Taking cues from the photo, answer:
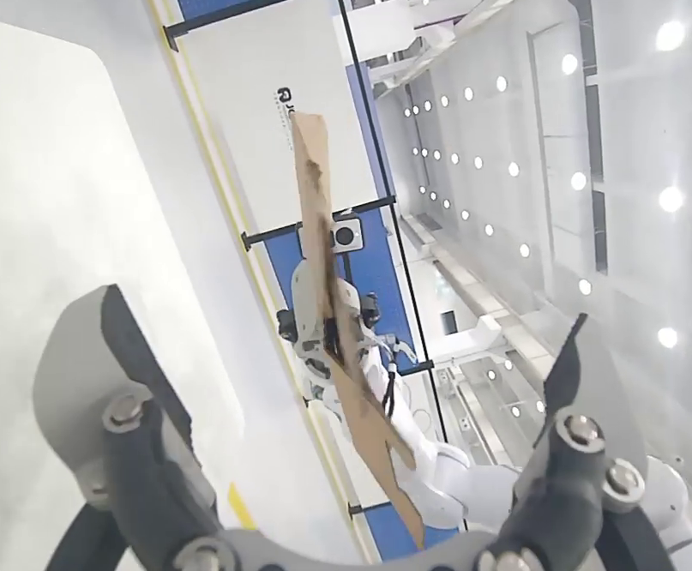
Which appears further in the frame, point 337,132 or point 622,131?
point 622,131

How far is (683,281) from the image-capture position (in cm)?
402.5

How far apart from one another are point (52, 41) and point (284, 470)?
2595mm

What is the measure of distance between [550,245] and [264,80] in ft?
15.546

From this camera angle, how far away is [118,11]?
79.47 inches

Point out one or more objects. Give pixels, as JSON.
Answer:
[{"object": "carton", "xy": [326, 241]}]

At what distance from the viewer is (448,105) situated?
23.332 feet

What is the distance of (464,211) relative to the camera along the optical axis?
768.2cm

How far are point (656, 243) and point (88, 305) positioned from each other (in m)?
5.387

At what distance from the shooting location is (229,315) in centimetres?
243.2

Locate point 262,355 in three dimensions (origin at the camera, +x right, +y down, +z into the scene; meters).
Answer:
(-0.579, 0.487, 2.872)

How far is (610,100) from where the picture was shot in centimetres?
434.1

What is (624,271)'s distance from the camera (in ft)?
15.495

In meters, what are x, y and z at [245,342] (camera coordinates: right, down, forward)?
(-0.632, 0.360, 2.602)

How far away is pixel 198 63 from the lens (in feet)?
9.000

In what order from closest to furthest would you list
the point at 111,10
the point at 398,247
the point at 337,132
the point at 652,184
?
the point at 111,10, the point at 337,132, the point at 398,247, the point at 652,184

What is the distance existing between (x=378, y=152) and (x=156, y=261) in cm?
262.6

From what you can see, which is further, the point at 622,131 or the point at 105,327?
the point at 622,131
